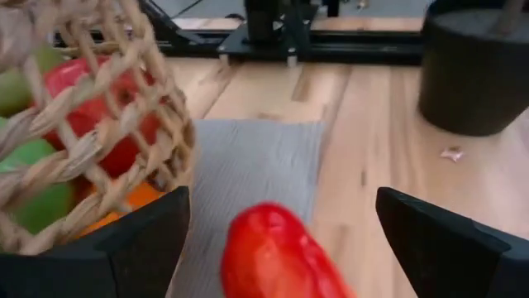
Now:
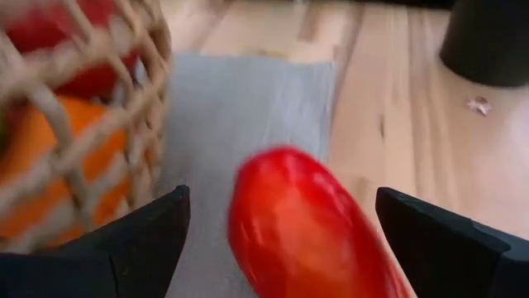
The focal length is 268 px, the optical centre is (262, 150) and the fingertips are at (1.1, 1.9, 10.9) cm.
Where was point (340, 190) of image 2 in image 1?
[311, 242]
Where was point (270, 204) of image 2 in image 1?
[252, 252]
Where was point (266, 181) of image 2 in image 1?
[251, 233]
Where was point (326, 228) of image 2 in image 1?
[295, 274]
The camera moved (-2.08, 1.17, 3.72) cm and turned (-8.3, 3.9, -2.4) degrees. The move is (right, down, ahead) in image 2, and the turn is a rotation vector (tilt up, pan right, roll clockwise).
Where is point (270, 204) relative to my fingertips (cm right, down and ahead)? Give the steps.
In image 1: (252, 252)
Lens distortion: small
Without the rotation = (252, 252) rotated by (8.3, -3.9, 2.4) degrees = (231, 209)
Parallax in x = 231 − 270 = -39 px
Pixels from centre = 231 − 262 = -31 px
Depth = (focal length × move right − pixels from centre × move ahead) ÷ parallax = (268 × (-2.08) − (-31) × 3.72) ÷ (-39) = (-557.44 − (-115.32)) ÷ (-39) = -442.12 ÷ (-39) = 11.3 cm
Right of the camera = (x − centre x) × depth ÷ focal length = (270 − 262) × 11.3 ÷ 268 = 0.3 cm
Down from the camera = (y − centre y) × depth ÷ focal length = (204 − 150) × 11.3 ÷ 268 = 2.3 cm
From the fingertips = (right, down, depth) − fingertips = (0.3, 2.3, 11.3) − (1.1, 1.9, 10.9) = (-0.8, 0.4, 0.4) cm
Would closing now pinch that exact spot? yes
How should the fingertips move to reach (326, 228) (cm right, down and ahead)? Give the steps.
In image 1: (295, 274)
Lens distortion: small
Without the rotation = (295, 274) rotated by (8.3, -3.9, 2.4) degrees = (271, 230)
Parallax in x = 271 − 326 = -55 px
Pixels from centre = 271 − 262 = 9 px
Depth = (focal length × move right − pixels from centre × move ahead) ÷ parallax = (268 × (-2.08) − 9 × 3.72) ÷ (-55) = (-557.44 − 33.48) ÷ (-55) = -590.92 ÷ (-55) = 10.7 cm
Right of the camera = (x − centre x) × depth ÷ focal length = (326 − 262) × 10.7 ÷ 268 = 2.6 cm
Down from the camera = (y − centre y) × depth ÷ focal length = (228 − 150) × 10.7 ÷ 268 = 3.1 cm
From the fingertips = (right, down, depth) − fingertips = (2.6, 3.1, 10.7) − (1.1, 1.9, 10.9) = (1.5, 1.2, -0.2) cm
Would closing now pinch that exact spot? maybe
